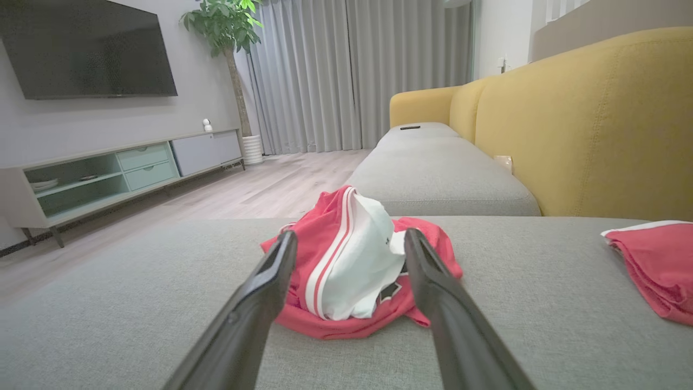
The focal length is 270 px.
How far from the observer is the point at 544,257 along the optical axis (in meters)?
0.328

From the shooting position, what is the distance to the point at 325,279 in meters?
0.235

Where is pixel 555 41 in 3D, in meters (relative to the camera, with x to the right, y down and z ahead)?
(1.006, -0.843, 1.236)

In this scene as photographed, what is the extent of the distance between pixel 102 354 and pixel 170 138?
250.3cm

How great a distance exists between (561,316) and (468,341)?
0.840 feet

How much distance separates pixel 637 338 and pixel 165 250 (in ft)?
2.042

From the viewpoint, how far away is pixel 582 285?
0.898 feet

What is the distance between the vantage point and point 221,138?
288.0 centimetres

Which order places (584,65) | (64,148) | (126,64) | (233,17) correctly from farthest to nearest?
(233,17)
(126,64)
(64,148)
(584,65)

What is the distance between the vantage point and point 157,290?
355mm

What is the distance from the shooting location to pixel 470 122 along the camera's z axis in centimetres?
163.3

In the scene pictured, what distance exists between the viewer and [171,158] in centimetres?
228.3

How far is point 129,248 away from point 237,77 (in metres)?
3.538

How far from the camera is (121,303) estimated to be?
1.111ft

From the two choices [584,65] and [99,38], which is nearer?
[584,65]

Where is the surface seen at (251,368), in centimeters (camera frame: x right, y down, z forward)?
(-2.5, 4.0, 6.9)

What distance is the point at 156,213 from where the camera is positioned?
2012mm

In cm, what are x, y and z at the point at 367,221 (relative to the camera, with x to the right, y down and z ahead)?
(1.8, 0.4, 23.5)

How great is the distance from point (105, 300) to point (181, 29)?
3.519 m

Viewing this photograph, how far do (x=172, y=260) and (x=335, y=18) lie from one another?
4015 millimetres

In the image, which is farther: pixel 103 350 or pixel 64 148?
pixel 64 148

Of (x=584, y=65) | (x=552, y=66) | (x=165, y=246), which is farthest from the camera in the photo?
(x=552, y=66)

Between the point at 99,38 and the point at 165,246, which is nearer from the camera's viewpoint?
the point at 165,246
